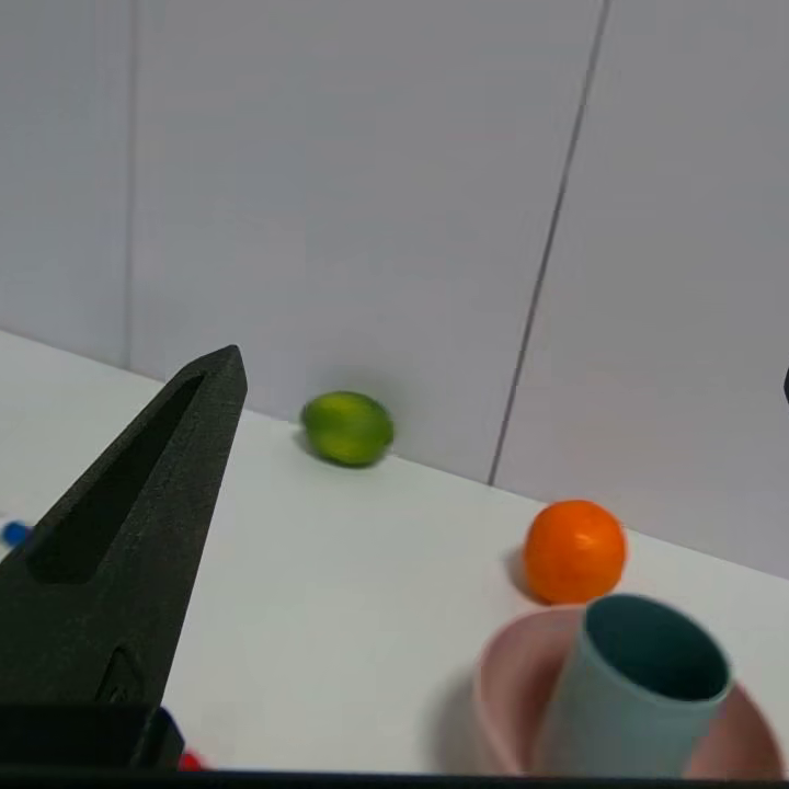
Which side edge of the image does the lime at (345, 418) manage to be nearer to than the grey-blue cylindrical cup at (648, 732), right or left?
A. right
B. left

B.

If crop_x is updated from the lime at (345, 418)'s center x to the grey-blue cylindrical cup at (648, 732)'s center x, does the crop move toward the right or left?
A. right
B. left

A.

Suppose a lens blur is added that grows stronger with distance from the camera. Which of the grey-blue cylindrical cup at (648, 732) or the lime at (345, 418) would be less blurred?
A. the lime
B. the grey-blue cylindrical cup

B.

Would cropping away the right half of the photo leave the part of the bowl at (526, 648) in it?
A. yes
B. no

B.

